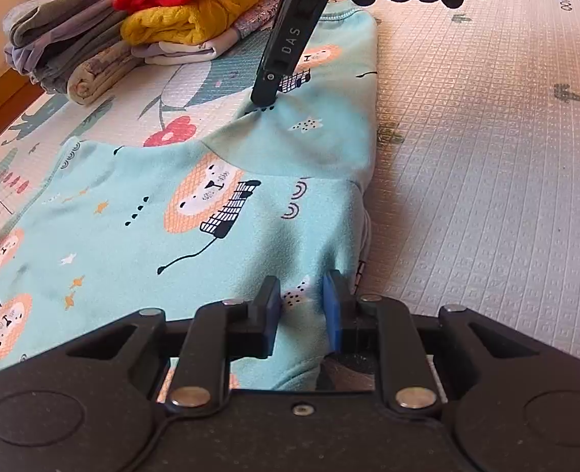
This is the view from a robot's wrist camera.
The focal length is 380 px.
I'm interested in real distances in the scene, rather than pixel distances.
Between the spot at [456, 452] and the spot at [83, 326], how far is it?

Roughly 0.224 m.

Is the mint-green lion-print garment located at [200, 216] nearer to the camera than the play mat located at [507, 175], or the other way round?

The play mat, it seems.

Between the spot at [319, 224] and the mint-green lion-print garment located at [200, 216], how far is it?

About 0.086 m, straight-line.

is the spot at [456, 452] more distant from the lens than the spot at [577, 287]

no

